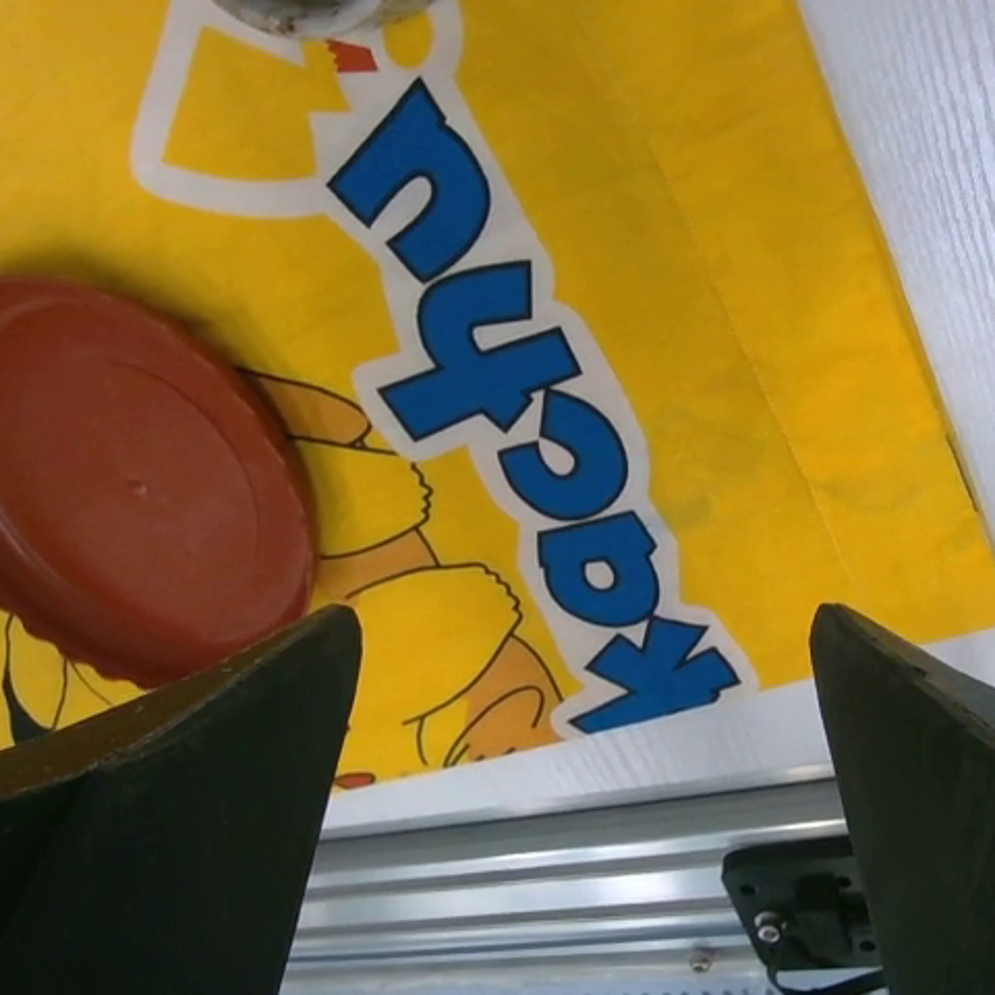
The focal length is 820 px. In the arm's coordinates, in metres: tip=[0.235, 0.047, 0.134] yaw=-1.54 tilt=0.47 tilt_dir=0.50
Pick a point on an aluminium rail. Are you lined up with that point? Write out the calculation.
Aluminium rail: at (562, 871)
Spot straight below the gripper: (673, 404)
Offset right in the picture ≈ -0.041 m
Offset up in the picture ≈ -0.237 m
Picture right, in the arm's axes = (cos(yaw), sin(yaw)) = (cos(-1.54), sin(-1.54)) = (0.031, -1.000)
Picture up, in the arm's axes = (-sin(yaw), cos(yaw)) = (1.000, 0.031)
Move = offset right × picture right + offset up × picture up = -0.041 × (0.031, -1.000) + (-0.237) × (1.000, 0.031) = (-0.238, 0.034) m
New position = tip + move = (0.235, 0.047) + (-0.238, 0.034) = (-0.003, 0.081) m
Distance to move = √((-0.238)² + 0.034²) = 0.240 m
Lined up (within 0.02 m)? 0.240 ≥ 0.02, so no
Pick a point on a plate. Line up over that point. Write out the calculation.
Plate: at (117, 477)
Spot straight below the gripper: (673, 404)
Offset right in the picture ≈ -0.217 m
Offset up in the picture ≈ -0.048 m
Picture right, in the arm's axes = (cos(yaw), sin(yaw)) = (cos(-1.54), sin(-1.54)) = (0.031, -1.000)
Picture up, in the arm's axes = (-sin(yaw), cos(yaw)) = (1.000, 0.031)
Move = offset right × picture right + offset up × picture up = -0.217 × (0.031, -1.000) + (-0.048) × (1.000, 0.031) = (-0.055, 0.216) m
New position = tip + move = (0.235, 0.047) + (-0.055, 0.216) = (0.180, 0.263) m
Distance to move = √((-0.055)² + 0.216²) = 0.223 m
Lined up already (within 0.02 m)? 0.223 ≥ 0.02, so no
